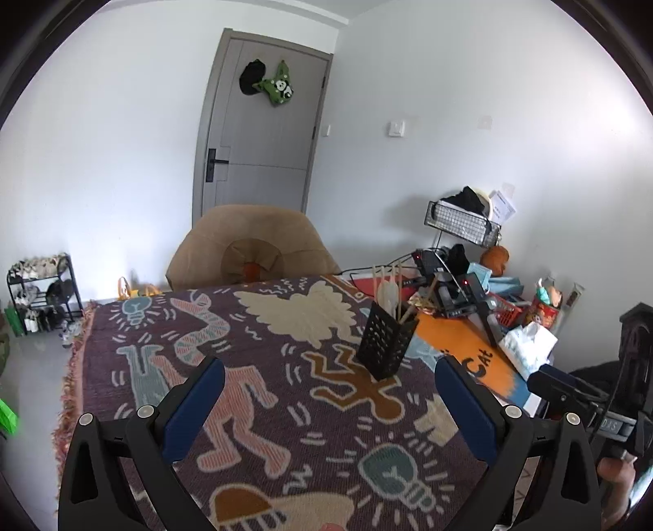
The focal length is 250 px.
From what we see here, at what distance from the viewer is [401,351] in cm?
38.9

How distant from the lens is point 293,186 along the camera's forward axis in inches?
70.25

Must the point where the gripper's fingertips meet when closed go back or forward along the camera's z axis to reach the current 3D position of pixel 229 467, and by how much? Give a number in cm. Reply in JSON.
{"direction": "forward", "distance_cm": 9.0}

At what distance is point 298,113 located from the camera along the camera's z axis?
4.943ft

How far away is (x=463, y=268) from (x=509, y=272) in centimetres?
20.3

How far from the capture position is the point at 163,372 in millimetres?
319

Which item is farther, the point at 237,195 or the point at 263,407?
the point at 237,195

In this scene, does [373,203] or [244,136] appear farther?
[244,136]

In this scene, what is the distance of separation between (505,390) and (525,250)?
52.3 cm

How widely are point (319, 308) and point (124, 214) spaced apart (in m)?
1.529

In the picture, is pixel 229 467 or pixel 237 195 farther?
pixel 237 195

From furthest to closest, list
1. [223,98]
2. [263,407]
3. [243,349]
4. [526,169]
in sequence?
[223,98], [526,169], [243,349], [263,407]

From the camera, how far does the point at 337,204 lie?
5.111 feet

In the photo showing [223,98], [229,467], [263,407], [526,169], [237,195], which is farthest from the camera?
[237,195]

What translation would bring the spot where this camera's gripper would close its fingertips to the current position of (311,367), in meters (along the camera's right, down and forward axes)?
(-0.029, 0.106, 0.278)

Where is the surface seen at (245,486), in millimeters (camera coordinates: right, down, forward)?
(-93, 227, 203)

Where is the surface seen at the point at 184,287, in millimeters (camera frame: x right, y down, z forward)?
(-454, 10, 701)

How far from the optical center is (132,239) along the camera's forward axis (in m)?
1.297

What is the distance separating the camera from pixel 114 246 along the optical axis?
48.42 inches

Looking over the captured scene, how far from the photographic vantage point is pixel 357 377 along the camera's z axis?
403 mm

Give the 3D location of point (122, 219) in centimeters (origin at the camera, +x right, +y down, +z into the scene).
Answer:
(-135.2, -42.0, 119.4)

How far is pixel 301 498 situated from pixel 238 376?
0.212 m

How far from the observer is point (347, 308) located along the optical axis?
1.980 feet

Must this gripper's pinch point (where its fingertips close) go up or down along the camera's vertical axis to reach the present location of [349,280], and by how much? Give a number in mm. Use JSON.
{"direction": "up", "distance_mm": 46}

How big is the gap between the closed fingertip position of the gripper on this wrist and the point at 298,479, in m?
0.216

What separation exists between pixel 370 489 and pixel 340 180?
1.555 m

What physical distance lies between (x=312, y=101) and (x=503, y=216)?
5.084 ft
